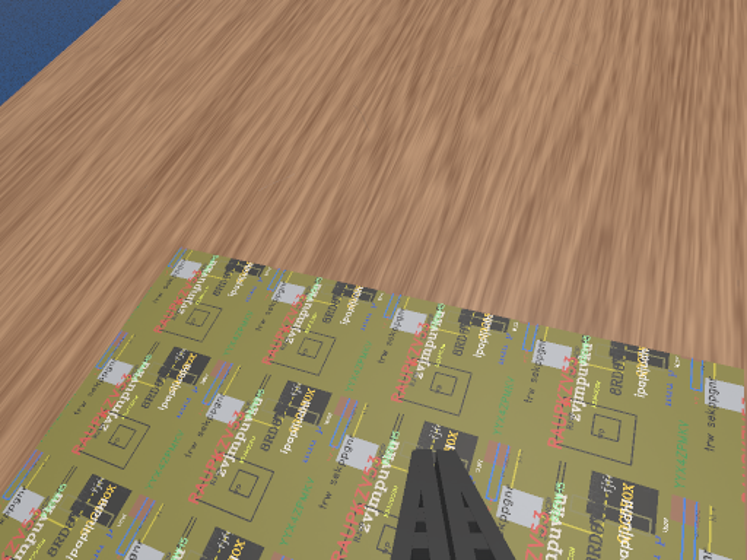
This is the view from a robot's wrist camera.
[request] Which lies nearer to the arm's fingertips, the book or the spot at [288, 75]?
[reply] book
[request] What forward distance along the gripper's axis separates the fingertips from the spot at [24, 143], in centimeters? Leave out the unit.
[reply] 24.3
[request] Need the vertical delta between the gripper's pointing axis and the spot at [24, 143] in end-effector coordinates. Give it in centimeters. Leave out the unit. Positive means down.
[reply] -3.9
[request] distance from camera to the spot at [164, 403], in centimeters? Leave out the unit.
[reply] 18.8
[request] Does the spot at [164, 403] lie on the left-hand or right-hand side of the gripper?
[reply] left
